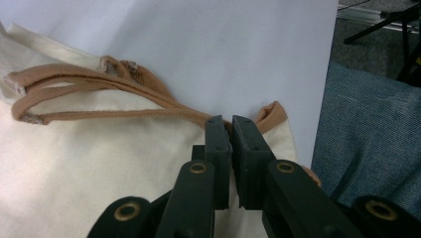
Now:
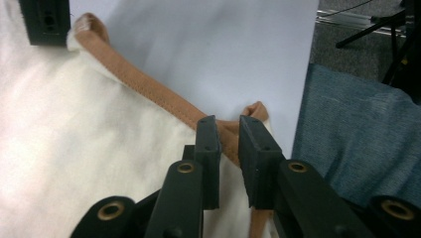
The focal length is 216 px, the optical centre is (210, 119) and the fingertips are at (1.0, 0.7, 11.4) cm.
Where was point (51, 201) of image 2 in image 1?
[57, 209]
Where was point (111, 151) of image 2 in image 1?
[120, 155]
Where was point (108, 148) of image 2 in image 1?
[117, 152]
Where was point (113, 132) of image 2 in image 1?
[122, 135]
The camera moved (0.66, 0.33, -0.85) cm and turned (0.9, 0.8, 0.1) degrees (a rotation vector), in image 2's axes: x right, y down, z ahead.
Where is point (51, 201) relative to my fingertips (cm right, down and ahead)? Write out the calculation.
Same point in image 1: (57, 209)
Lens distortion: small
Without the rotation = (57, 209) rotated by (-0.9, -0.8, -0.1) degrees = (52, 214)
Shift in y = 214 - 201 = 13 px
Pixels from centre = 214 - 119 = 95 px
Depth = (focal length * move down - pixels from centre * move ahead) / shift = (216 * 0.33 - 95 * (-0.85)) / 13 = (71.28 - (-80.75)) / 13 = 152.03 / 13 = 11.7 cm
Right of the camera = (x - centre x) * depth / focal length = (51 - 210) * 11.7 / 216 = -8.6 cm
Down from the camera = (y - centre y) * depth / focal length = (201 - 119) * 11.7 / 216 = 4.4 cm
From the fingertips = (right, down, depth) - fingertips = (-8.6, 4.4, 11.7) - (1.0, 0.7, 11.4) = (-9.6, 3.7, 0.3) cm
Between the fingers? no
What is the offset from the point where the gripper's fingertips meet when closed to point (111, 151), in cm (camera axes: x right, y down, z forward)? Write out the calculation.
Same point in image 1: (120, 155)
Lens distortion: small
Without the rotation = (120, 155) rotated by (-0.9, -0.8, -0.1) degrees = (116, 159)
Shift in y = 159 - 151 = 8 px, too small to triangulate
Depth: about 12.6 cm
Right of the camera = (x - centre x) * depth / focal length = (111 - 210) * 12.6 / 216 = -5.8 cm
Down from the camera = (y - centre y) * depth / focal length = (151 - 119) * 12.6 / 216 = 1.9 cm
From the fingertips = (right, down, depth) - fingertips = (-5.8, 1.9, 12.6) - (1.0, 0.7, 11.4) = (-6.8, 1.2, 1.2) cm
Between the fingers? no
